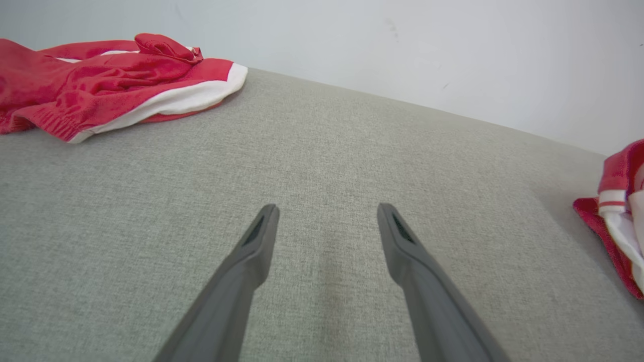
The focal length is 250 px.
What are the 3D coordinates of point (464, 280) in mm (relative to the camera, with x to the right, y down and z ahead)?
(93, 69, 157)

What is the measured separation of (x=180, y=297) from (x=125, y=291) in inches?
1.07

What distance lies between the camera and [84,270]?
0.122 metres

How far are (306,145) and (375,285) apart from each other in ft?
0.431

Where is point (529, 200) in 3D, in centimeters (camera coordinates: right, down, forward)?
(20.0, 2.6, 23.1)

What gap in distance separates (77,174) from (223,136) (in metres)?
0.102

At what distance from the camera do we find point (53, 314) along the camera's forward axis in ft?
0.349

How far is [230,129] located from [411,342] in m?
0.207

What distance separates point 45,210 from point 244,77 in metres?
0.215

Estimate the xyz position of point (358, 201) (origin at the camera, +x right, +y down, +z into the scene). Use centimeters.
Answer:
(2.9, 2.1, 18.7)

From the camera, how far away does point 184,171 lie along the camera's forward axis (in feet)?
0.584

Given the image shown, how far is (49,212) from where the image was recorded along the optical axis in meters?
0.139

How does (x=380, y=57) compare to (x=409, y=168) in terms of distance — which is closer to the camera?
(x=409, y=168)

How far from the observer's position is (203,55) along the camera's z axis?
0.539m

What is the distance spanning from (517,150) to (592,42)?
1.462ft

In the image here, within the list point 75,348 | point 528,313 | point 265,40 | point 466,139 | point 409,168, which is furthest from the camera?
point 265,40

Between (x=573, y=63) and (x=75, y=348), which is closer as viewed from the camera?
(x=75, y=348)

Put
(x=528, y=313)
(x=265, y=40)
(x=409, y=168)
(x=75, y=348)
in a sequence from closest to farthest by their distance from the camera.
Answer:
(x=75, y=348) < (x=528, y=313) < (x=409, y=168) < (x=265, y=40)

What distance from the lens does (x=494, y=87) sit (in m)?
0.570

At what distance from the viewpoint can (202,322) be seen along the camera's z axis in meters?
0.060

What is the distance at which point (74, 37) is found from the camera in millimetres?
524

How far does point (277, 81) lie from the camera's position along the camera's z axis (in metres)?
0.336

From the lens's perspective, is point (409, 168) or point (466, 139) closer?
point (409, 168)
